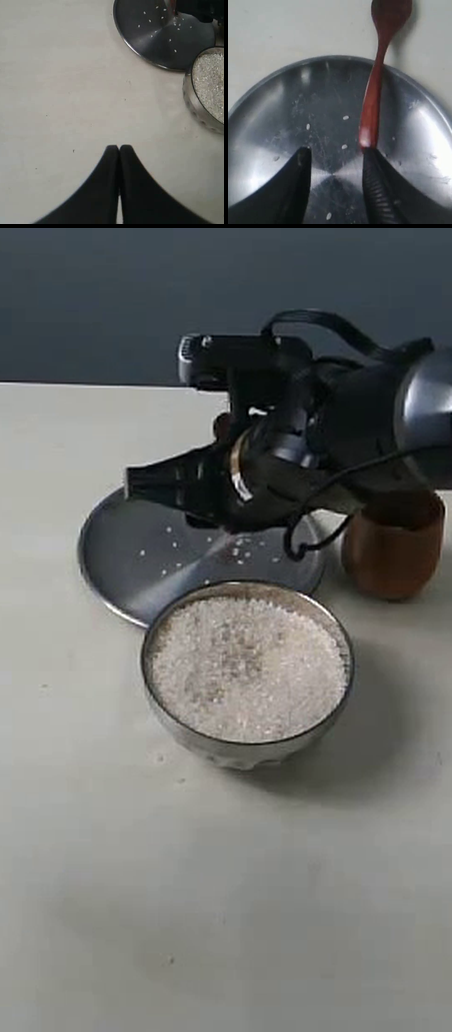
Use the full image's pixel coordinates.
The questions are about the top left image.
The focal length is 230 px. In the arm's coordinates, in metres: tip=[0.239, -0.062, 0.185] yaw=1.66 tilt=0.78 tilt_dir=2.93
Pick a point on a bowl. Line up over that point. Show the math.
Bowl: pixel (191, 102)
Spot straight below the gripper: (73, 180)
Offset right in the picture ≈ 0.153 m
Offset up in the picture ≈ 0.105 m
Picture right, in the arm's axes = (cos(yaw), sin(yaw)) = (cos(1.66), sin(1.66)) = (-0.089, 0.996)
Picture up, in the arm's axes = (-sin(yaw), cos(yaw)) = (-0.996, -0.089)
Move = offset right × picture right + offset up × picture up = 0.153 × (-0.089, 0.996) + 0.105 × (-0.996, -0.089) = (-0.118, 0.143) m
Target = tip + move = (0.239, -0.062) + (-0.118, 0.143) = (0.121, 0.081) m
Distance to move = √((-0.118)² + 0.143²) = 0.185 m
Lined up before moving (within 0.02 m)? 0.185 ≥ 0.02, so no
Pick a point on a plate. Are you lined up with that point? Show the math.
Plate: pixel (164, 37)
Spot straight below the gripper: (73, 180)
Offset right in the picture ≈ 0.147 m
Offset up in the picture ≈ 0.252 m
Picture right, in the arm's axes = (cos(yaw), sin(yaw)) = (cos(1.66), sin(1.66)) = (-0.089, 0.996)
Picture up, in the arm's axes = (-sin(yaw), cos(yaw)) = (-0.996, -0.089)
Move = offset right × picture right + offset up × picture up = 0.147 × (-0.089, 0.996) + 0.252 × (-0.996, -0.089) = (-0.264, 0.124) m
Target = tip + move = (0.239, -0.062) + (-0.264, 0.124) = (-0.025, 0.062) m
Distance to move = √((-0.264)² + 0.124²) = 0.292 m
Lined up (within 0.02 m)? 0.292 ≥ 0.02, so no
